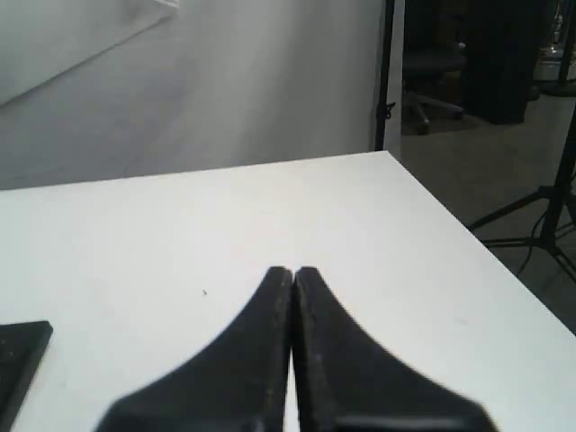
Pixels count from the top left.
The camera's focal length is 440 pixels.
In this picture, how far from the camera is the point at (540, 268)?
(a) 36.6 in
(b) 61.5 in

(b)

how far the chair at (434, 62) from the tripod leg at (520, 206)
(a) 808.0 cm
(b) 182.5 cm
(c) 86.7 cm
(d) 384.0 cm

(b)

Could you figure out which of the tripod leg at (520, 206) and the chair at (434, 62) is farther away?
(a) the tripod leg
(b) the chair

(b)

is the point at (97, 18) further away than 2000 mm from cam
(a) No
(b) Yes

(a)

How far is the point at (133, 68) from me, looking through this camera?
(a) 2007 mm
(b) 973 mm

(b)

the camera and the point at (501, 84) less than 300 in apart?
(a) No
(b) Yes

(b)

